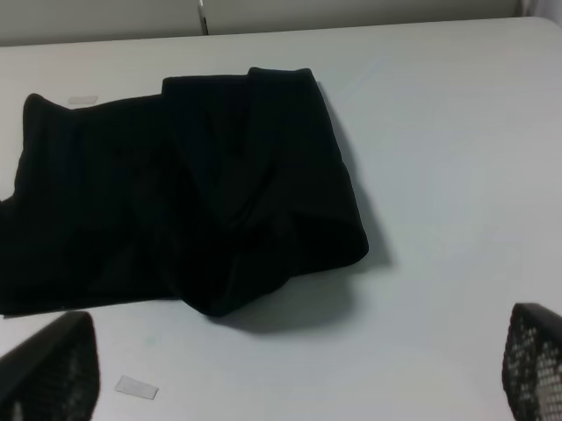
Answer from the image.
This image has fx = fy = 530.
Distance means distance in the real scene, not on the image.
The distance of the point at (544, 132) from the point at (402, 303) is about 25.2 cm.
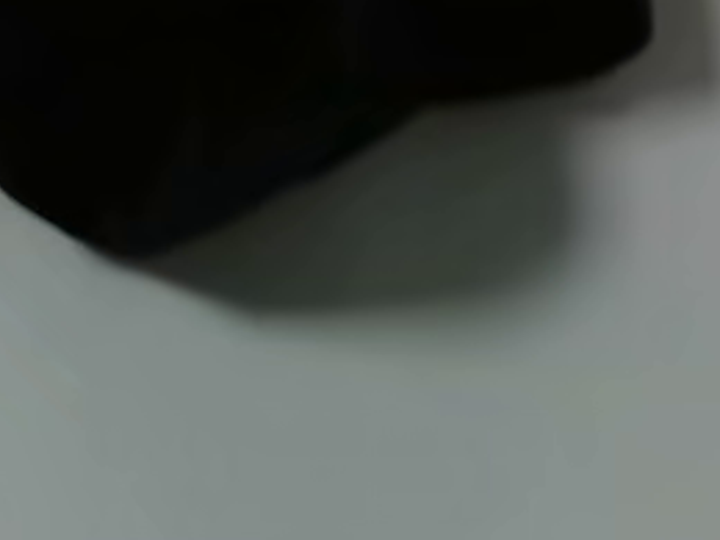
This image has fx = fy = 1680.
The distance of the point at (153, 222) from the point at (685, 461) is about 13.1 cm.
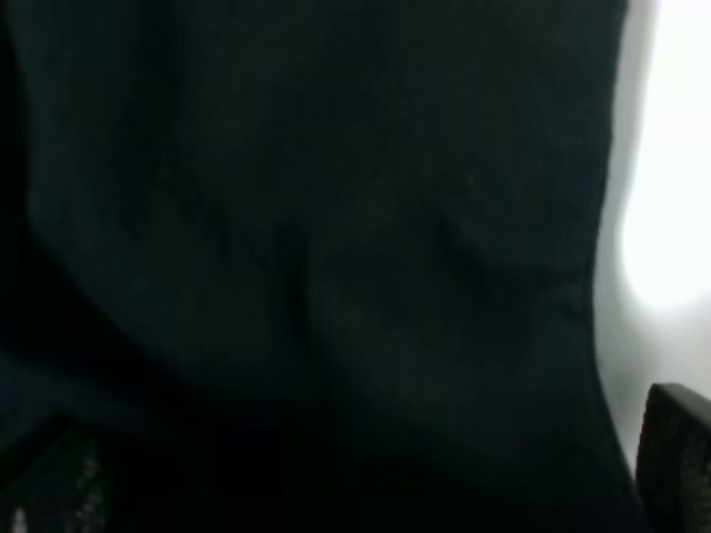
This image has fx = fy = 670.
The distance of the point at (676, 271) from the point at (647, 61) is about 3.5 cm.
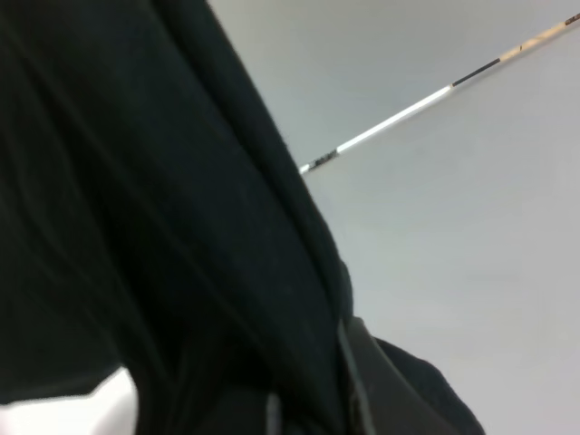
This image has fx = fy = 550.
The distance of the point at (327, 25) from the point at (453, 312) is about 34.0 cm.
